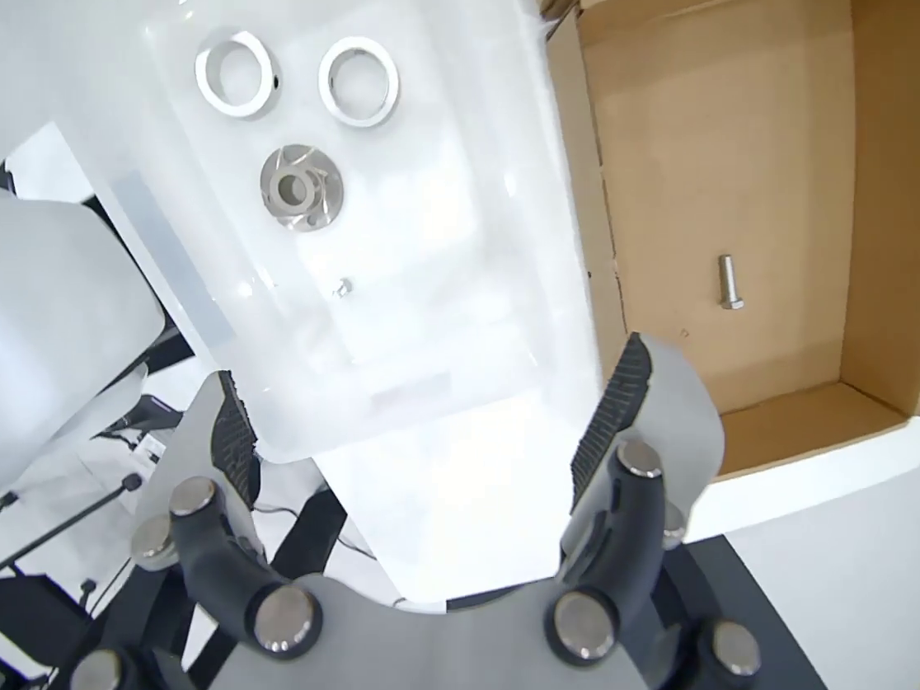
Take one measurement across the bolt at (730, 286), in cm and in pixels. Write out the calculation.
Real size ≈ 4.1 cm
Endpoints: (729, 254), (732, 309)
Size in pixels = √((732 - 729)² + (309 - 254)²) = 55 px
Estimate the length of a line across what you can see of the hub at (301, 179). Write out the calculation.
Real size ≈ 5.6 cm
Endpoints: (301, 144), (301, 232)
Size in pixels = 232 - 144 = 88 px
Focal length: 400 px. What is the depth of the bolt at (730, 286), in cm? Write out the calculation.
Distance = focal length · real size / size in pixels = 400 · 4.1 / 55 = 29.8 cm
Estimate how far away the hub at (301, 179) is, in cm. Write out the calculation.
Distance = focal length · real size / size in pixels = 400 · 5.6 / 88 = 25.5 cm
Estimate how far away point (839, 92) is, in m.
0.233
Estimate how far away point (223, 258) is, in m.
0.296
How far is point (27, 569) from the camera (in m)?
1.599
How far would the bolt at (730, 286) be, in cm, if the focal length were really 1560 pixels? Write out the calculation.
Distance = focal length · real size / size in pixels = 1560 · 4.1 / 55 = 116.3 cm
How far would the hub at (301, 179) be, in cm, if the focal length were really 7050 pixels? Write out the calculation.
Distance = focal length · real size / size in pixels = 7050 · 5.6 / 88 = 448.6 cm
